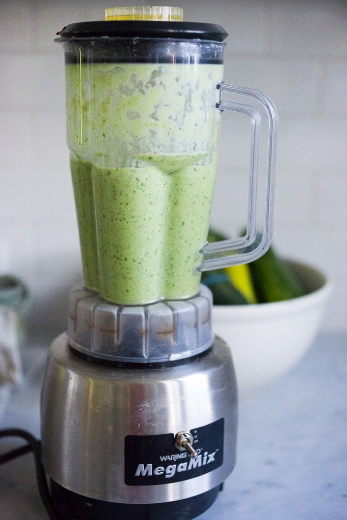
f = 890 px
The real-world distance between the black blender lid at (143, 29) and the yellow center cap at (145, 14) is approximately 5 cm.
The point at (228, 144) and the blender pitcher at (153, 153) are 51 cm apart.
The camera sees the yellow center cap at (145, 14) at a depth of 73 cm.
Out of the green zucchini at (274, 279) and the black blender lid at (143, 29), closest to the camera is the black blender lid.
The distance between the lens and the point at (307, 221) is 128 cm.
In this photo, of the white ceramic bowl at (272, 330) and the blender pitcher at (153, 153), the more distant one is the white ceramic bowl.
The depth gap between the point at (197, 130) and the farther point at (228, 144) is 48 cm.
